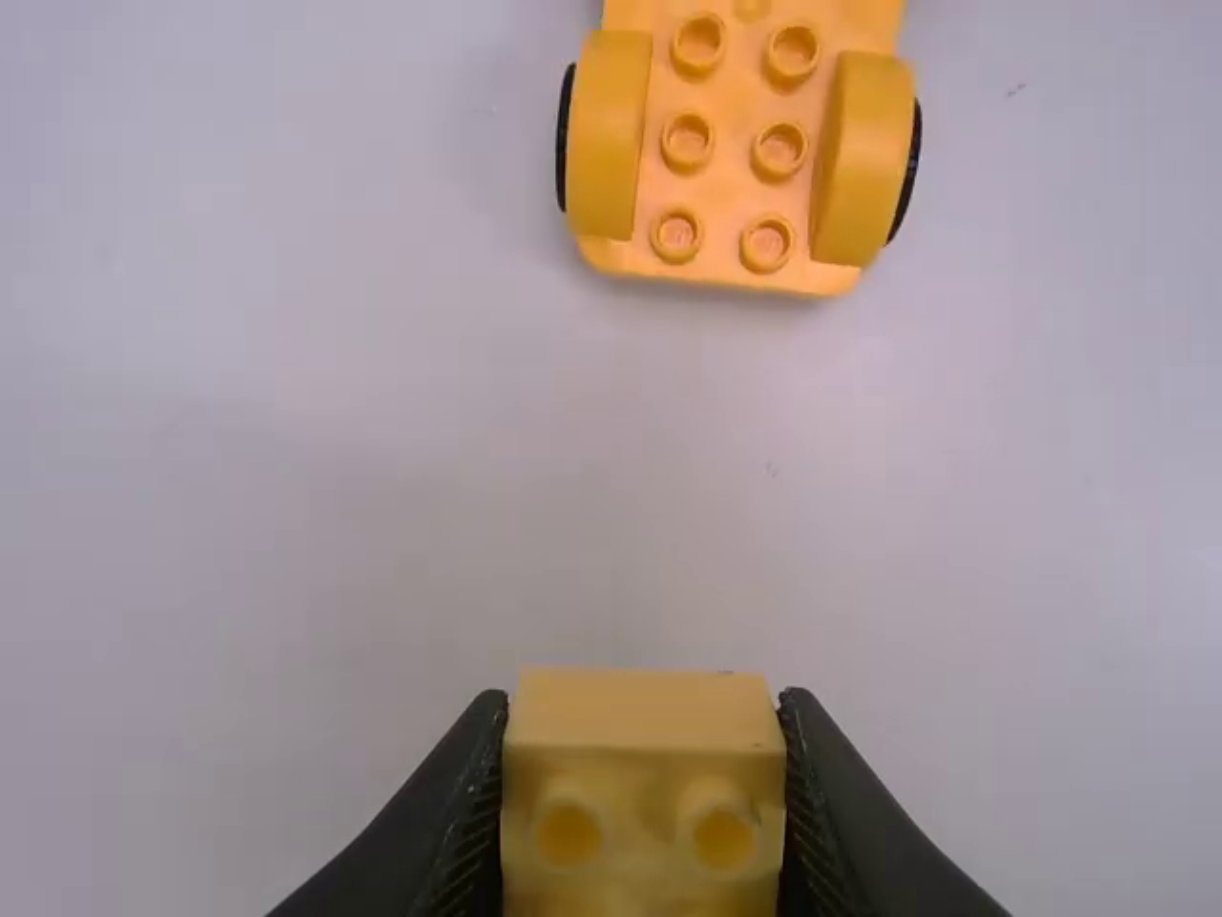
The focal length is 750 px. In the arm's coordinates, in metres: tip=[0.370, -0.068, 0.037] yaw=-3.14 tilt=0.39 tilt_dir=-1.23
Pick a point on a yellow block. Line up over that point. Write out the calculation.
Yellow block: at (644, 788)
Going straight down, the gripper lands at: (631, 736)
Error right in the image ≈ 0.003 m
Error up in the image ≈ -0.001 m
Image right, in the arm's axes = (cos(yaw), sin(yaw)) = (cos(-3.14), sin(-3.14)) = (-1.000, -0.002)
Image up, in the arm's axes = (-sin(yaw), cos(yaw)) = (0.002, -1.000)
Move = error right · image right + error up · image up = 0.003 · (-1.000, -0.002) + (-0.001) · (0.002, -1.000) = (-0.003, 0.001) m
Target = tip + move = (0.370, -0.068) + (-0.003, 0.001) = (0.367, -0.067) m
Distance to move = √((-0.003)² + 0.001²) = 0.003 m
Lined up before the move (within 0.02 m)? 0.003 < 0.02, so yes
